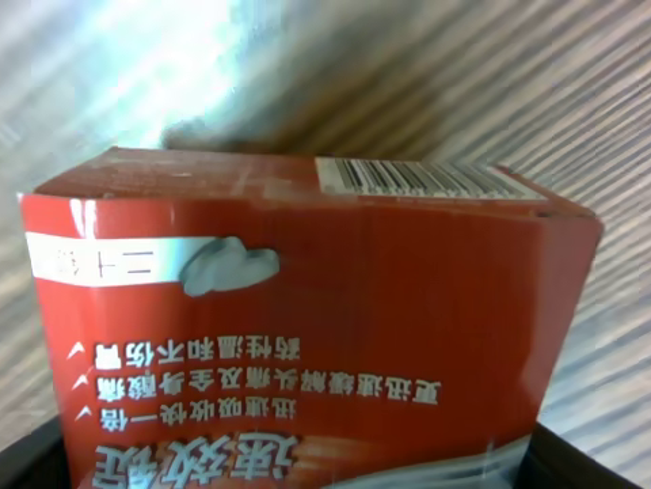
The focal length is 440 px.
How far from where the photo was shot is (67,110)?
3.46 inches

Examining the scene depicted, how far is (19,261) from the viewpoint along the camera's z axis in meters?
0.099

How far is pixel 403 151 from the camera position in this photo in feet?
0.319

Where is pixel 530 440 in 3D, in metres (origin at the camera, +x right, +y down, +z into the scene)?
(0.030, 0.029, 0.068)

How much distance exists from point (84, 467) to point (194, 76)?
72mm

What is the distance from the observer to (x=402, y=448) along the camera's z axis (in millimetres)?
62

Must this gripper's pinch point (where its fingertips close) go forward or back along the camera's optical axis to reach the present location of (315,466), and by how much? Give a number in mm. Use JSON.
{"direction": "back", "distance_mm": 33}

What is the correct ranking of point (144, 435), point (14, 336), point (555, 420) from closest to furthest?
point (144, 435), point (14, 336), point (555, 420)

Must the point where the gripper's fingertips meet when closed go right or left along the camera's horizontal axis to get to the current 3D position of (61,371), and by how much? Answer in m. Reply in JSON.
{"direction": "left", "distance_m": 0.025}

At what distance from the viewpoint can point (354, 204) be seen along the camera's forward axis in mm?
52

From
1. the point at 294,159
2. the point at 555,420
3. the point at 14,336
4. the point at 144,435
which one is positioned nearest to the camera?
the point at 144,435

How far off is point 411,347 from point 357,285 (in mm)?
11

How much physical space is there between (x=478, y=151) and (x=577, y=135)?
0.070ft

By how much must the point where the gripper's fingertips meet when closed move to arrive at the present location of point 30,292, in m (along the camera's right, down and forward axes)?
(-0.064, -0.023, 0.007)

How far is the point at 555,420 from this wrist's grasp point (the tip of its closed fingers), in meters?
0.080

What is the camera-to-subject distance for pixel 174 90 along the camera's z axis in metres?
0.089

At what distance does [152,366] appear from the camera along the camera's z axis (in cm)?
5.4

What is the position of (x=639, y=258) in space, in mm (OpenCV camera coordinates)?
(74, 3, 111)

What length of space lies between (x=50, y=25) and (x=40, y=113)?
18mm

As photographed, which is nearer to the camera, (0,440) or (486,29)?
(486,29)

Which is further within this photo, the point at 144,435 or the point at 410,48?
the point at 410,48

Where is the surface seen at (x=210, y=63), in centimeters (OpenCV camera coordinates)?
(-2.3, -3.7, 8.7)

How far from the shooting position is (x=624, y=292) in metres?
0.114

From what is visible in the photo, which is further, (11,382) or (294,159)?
(11,382)

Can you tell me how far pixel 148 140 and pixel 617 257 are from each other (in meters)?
0.112

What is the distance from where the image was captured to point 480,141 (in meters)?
0.098

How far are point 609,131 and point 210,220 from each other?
0.300ft
